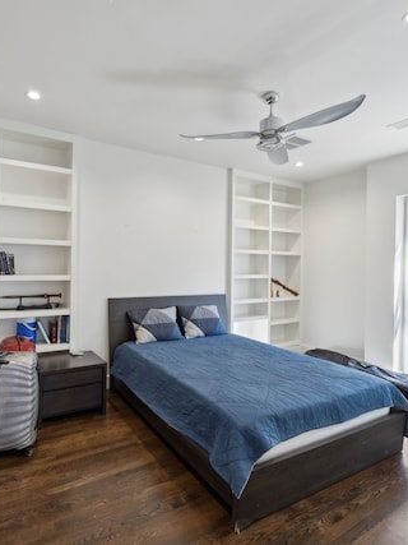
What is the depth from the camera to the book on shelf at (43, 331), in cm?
329.6
